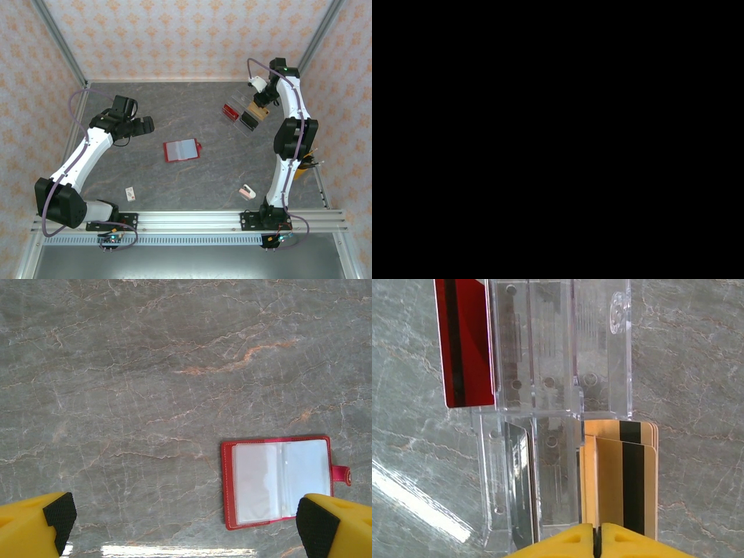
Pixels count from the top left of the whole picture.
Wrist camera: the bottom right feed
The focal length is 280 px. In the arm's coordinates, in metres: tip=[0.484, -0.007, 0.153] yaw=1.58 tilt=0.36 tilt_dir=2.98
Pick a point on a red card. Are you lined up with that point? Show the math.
Red card: pixel (466, 340)
Going straight down, the gripper lands at: (589, 458)
Offset right in the image ≈ -0.077 m
Offset up in the image ≈ 0.084 m
Image right, in the arm's axes = (cos(yaw), sin(yaw)) = (cos(1.58), sin(1.58)) = (-0.009, 1.000)
Image up, in the arm's axes = (-sin(yaw), cos(yaw)) = (-1.000, -0.009)
Move = offset right · image right + offset up · image up = -0.077 · (-0.009, 1.000) + 0.084 · (-1.000, -0.009) = (-0.083, -0.078) m
Goal = tip + move = (0.484, -0.007) + (-0.083, -0.078) = (0.401, -0.085) m
Distance to move = √((-0.083)² + (-0.078)²) = 0.114 m
Lined up (within 0.02 m)? 0.114 ≥ 0.02, so no
